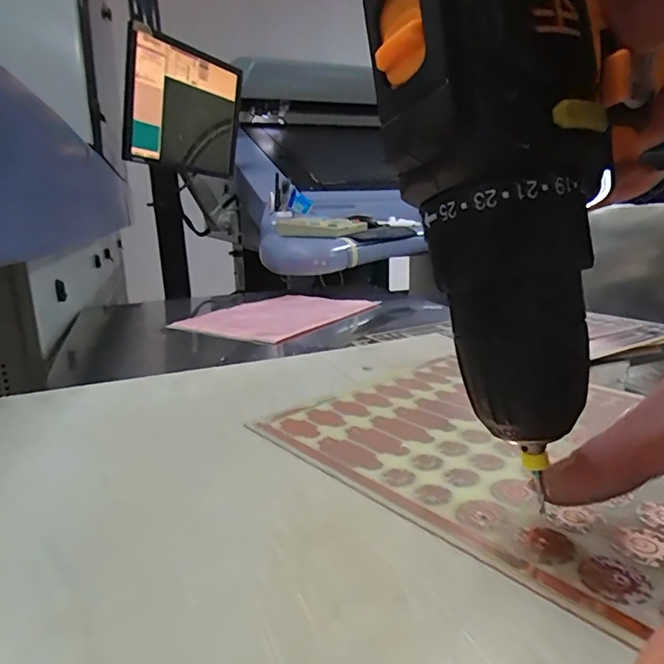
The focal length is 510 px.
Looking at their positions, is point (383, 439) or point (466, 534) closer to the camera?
point (466, 534)

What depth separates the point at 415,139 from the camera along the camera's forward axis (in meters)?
0.135

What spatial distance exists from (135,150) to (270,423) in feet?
3.849

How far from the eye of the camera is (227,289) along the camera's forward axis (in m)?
2.421

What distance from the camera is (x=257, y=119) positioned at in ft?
6.182

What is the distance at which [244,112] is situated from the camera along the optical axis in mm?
1837

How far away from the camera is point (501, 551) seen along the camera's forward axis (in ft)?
0.483

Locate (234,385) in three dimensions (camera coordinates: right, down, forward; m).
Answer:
(-0.059, 0.032, 0.305)

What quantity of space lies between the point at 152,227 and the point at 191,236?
16.7cm

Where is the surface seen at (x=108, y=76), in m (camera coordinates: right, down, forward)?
(-0.823, -0.943, 1.877)

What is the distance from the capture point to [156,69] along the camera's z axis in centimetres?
123.7

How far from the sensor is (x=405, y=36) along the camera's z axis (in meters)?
0.128

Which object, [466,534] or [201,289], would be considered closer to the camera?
[466,534]

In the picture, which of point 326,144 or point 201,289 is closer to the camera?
point 326,144

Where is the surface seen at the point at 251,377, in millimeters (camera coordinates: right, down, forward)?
(-50, 28, 316)

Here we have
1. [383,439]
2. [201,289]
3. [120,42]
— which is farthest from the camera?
[201,289]

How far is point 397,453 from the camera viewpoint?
0.206m

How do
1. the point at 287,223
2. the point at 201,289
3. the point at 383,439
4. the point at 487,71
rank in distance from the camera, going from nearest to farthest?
the point at 487,71, the point at 383,439, the point at 287,223, the point at 201,289

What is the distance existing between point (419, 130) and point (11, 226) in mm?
980

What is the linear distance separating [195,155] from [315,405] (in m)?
1.312

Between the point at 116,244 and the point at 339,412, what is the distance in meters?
1.913

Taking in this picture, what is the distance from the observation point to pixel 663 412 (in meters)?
0.142
